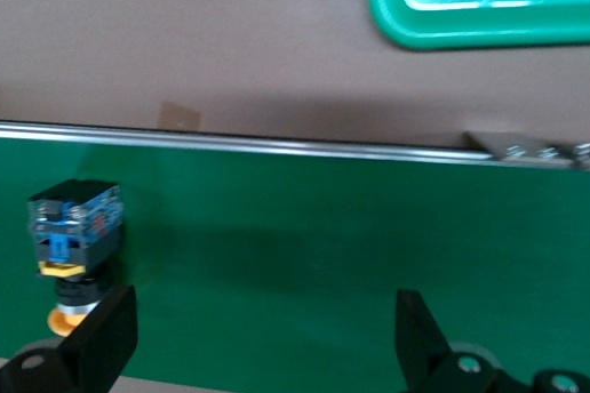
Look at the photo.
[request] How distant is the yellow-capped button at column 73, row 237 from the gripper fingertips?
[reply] 4.3 inches.
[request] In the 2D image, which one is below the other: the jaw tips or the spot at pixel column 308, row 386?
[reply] The spot at pixel column 308, row 386.
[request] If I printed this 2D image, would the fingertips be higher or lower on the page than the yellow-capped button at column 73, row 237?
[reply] Lower.
